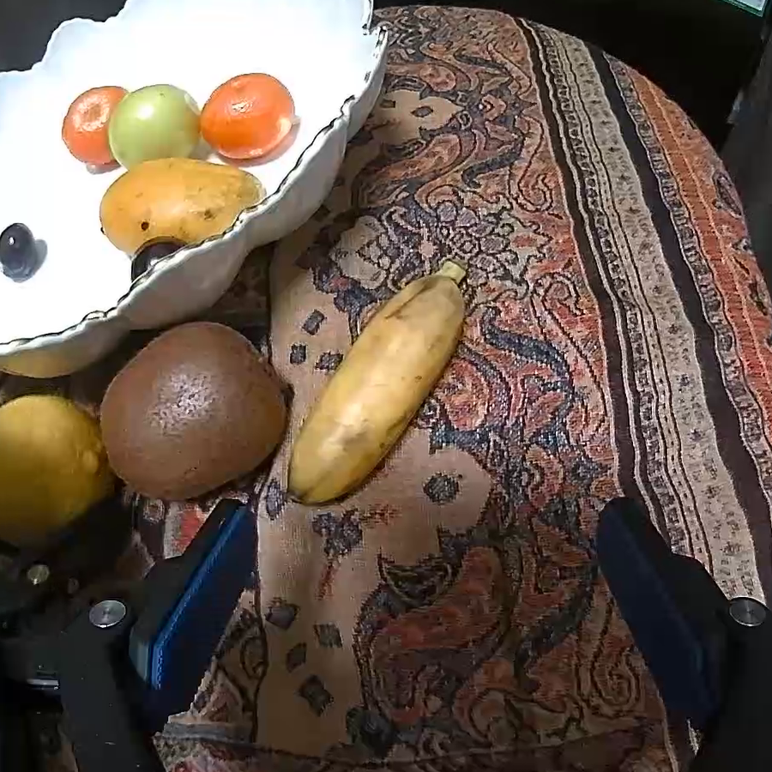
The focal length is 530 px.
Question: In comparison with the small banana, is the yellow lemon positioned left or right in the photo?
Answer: left

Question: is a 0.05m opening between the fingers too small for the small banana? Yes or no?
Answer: No

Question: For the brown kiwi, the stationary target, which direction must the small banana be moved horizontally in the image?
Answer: left

